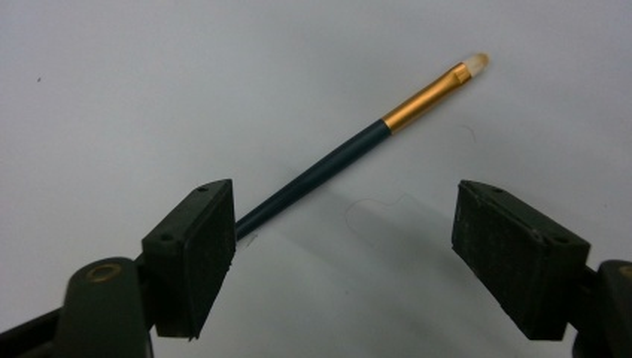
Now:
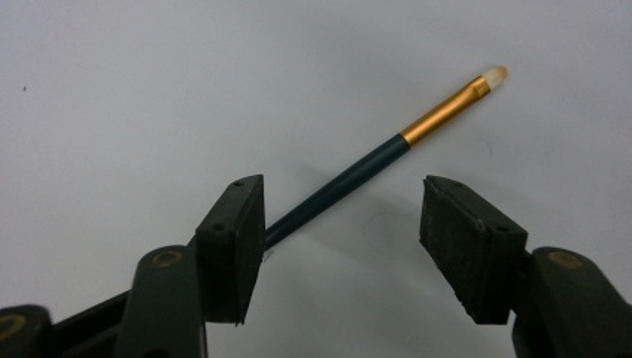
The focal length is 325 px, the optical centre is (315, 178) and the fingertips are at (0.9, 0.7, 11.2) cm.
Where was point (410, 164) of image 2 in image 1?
[392, 150]
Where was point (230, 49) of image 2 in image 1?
[220, 44]
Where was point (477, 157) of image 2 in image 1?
[460, 144]
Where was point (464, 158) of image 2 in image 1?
[446, 145]
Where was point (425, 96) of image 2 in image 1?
[407, 84]
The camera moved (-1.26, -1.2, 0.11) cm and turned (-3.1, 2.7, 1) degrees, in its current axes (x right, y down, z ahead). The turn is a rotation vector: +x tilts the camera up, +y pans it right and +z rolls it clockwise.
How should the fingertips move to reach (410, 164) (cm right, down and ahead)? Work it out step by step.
In image 1: (392, 150)
Lens distortion: small
Without the rotation = (392, 150) rotated by (3.1, -2.7, -1) degrees = (376, 131)
Shift in x = 376 − 410 = -34 px
Pixels from centre = 376 − 315 = 61 px
Depth = (focal length × move right − pixels from centre × move ahead) ÷ shift = (325 × (-1.26) − 61 × 0.11) ÷ (-34) = (-409.5 − 6.71) ÷ (-34) = -416.21 ÷ (-34) = 12.2 cm
Right of the camera = (x − centre x) × depth ÷ focal length = (410 − 315) × 12.2 ÷ 325 = 3.6 cm
Down from the camera = (y − centre y) × depth ÷ focal length = (164 − 178) × 12.2 ÷ 325 = -0.5 cm
Offset = (right, down, depth) − fingertips = (3.6, -0.5, 12.2) − (0.9, 0.7, 11.2) = (2.7, -1.2, 1.0) cm
Would closing now pinch that exact spot? maybe
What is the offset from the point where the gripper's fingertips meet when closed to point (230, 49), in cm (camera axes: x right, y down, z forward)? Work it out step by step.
In image 1: (220, 44)
Lens distortion: small
Without the rotation = (220, 44) rotated by (3.1, -2.7, -1) degrees = (198, 23)
Shift in x = 198 − 230 = -32 px
Pixels from centre = 198 − 315 = -117 px
Depth = (focal length × move right − pixels from centre × move ahead) ÷ shift = (325 × (-1.26) − (-117) × 0.11) ÷ (-32) = (-409.5 − (-12.87)) ÷ (-32) = -396.63 ÷ (-32) = 12.4 cm
Right of the camera = (x − centre x) × depth ÷ focal length = (230 − 315) × 12.4 ÷ 325 = -3.2 cm
Down from the camera = (y − centre y) × depth ÷ focal length = (49 − 178) × 12.4 ÷ 325 = -4.9 cm
Offset = (right, down, depth) − fingertips = (-3.2, -4.9, 12.4) − (0.9, 0.7, 11.2) = (-4.1, -5.6, 1.2) cm
Would closing now pinch that exact spot? no
